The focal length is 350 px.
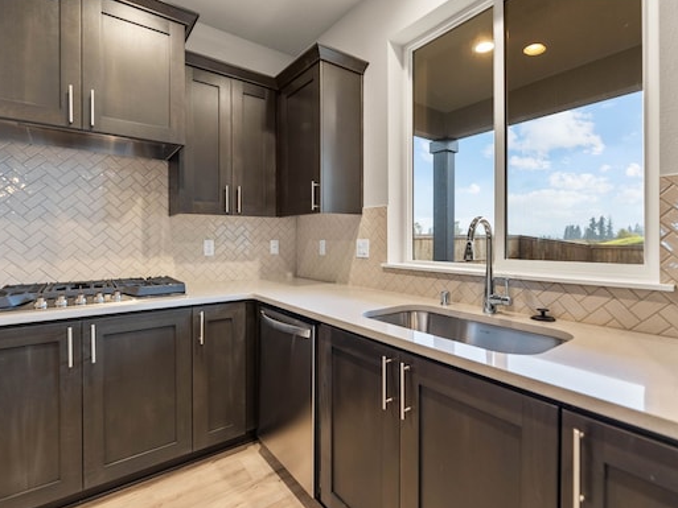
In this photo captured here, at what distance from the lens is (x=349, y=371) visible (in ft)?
4.71

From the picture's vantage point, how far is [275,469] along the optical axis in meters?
2.00

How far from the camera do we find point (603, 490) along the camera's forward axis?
763mm

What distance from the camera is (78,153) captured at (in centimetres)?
217

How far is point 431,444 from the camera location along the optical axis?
3.71ft

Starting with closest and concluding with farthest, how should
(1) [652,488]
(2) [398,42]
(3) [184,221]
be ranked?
(1) [652,488], (2) [398,42], (3) [184,221]

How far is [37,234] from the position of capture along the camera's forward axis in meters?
2.06

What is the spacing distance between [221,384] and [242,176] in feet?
4.46

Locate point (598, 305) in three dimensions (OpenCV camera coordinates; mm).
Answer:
(974, 192, 1327)

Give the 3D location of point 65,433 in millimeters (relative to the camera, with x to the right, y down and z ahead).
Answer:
(-1237, 811, 1636)

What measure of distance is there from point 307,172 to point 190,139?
0.76 m

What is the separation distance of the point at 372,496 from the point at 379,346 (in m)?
0.58

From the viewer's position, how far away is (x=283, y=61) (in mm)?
3035

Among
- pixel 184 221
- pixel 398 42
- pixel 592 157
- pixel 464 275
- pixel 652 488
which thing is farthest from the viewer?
pixel 184 221

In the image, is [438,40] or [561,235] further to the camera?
[438,40]

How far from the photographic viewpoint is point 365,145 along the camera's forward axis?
2.35 meters

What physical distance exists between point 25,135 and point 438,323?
233 centimetres

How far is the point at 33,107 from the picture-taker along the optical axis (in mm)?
1635

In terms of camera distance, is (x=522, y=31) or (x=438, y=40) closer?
(x=522, y=31)

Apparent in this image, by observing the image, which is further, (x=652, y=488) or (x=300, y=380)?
(x=300, y=380)

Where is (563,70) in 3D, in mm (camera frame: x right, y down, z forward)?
(995, -815, 1539)

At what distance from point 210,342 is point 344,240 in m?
1.12

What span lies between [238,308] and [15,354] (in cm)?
97
